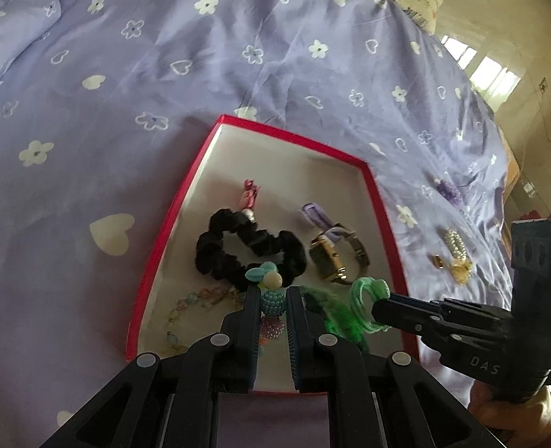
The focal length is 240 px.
The surface at [409, 138] and the surface at [205, 276] are 59 centimeters apart.
Comparing how far the surface at [247, 78] and the surface at [409, 138] are from the camera, the nearer is the surface at [247, 78].
The camera is separated from the surface at [192, 352] by 7 centimeters.
Between the surface at [205, 276] and the surface at [201, 143], the one closer to the camera is the surface at [205, 276].
